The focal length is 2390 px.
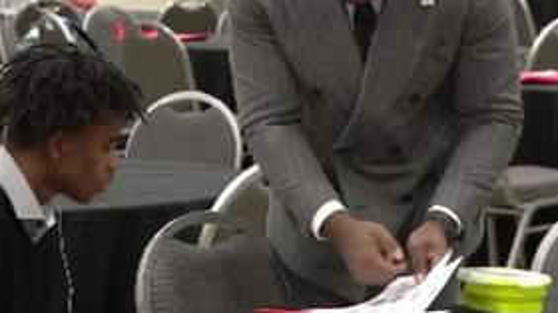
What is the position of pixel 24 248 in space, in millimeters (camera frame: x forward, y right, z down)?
(3420, -364, 131)

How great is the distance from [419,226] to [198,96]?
9.63ft

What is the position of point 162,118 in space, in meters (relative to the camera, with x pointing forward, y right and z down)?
(6.74, -0.33, -0.11)

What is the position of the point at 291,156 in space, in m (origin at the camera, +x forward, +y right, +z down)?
(3.82, 0.02, 0.00)

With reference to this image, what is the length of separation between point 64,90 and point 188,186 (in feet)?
7.54

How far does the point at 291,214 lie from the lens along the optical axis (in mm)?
3836

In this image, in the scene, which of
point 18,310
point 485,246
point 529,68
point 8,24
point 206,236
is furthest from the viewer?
point 8,24

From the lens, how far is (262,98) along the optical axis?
3.89 m

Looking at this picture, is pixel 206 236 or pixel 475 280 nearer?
pixel 475 280

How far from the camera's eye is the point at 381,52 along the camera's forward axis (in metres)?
3.82

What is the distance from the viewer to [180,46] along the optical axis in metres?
9.42

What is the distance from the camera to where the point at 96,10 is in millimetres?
10920

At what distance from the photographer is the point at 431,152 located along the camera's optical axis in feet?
12.9

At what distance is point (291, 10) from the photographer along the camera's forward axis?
3.83 meters

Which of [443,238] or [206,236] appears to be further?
[206,236]

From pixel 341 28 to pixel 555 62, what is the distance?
5992 millimetres

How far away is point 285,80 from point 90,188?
471mm

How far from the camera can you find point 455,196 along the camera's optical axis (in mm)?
3826

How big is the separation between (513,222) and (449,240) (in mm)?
4695

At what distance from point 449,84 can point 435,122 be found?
2.7 inches

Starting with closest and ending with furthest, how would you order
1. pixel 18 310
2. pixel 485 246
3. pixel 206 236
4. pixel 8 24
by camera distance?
pixel 18 310, pixel 206 236, pixel 485 246, pixel 8 24

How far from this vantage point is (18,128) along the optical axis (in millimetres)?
3513

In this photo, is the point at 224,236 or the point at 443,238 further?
the point at 224,236
